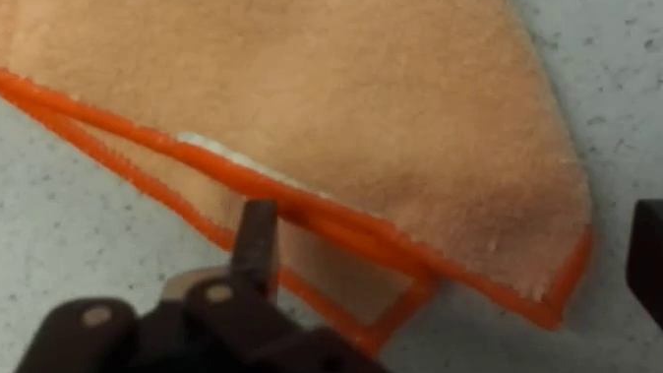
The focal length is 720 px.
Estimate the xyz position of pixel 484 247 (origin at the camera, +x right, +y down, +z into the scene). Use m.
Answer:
(0.038, 0.015, 0.181)

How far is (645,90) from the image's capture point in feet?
0.56

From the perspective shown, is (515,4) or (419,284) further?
(419,284)

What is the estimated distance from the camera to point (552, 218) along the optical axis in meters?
0.18

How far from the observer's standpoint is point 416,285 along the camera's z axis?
0.19 metres

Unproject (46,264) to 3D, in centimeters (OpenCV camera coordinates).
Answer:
(-7.6, 2.1, 19.3)

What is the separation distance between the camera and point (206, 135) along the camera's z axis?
175 millimetres

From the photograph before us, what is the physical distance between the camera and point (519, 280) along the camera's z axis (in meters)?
0.18

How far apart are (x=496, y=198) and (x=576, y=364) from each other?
56 millimetres

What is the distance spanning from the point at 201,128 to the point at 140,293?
5.1cm

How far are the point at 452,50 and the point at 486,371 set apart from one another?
0.293ft

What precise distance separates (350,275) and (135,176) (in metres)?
0.06

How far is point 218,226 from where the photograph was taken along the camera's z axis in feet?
0.60

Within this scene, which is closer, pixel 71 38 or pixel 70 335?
pixel 70 335

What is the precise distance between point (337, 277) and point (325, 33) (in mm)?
62

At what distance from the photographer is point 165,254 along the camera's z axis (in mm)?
191

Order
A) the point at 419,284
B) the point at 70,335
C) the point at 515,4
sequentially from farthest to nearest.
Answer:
the point at 419,284
the point at 515,4
the point at 70,335

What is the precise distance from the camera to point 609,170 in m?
0.18

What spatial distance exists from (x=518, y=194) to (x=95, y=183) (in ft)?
0.35

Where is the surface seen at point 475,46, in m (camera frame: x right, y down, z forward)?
(0.033, -0.032, 0.166)

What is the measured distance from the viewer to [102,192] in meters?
0.18

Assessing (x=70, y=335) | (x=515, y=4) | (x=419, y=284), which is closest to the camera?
(x=70, y=335)

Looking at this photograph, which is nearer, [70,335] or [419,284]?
[70,335]
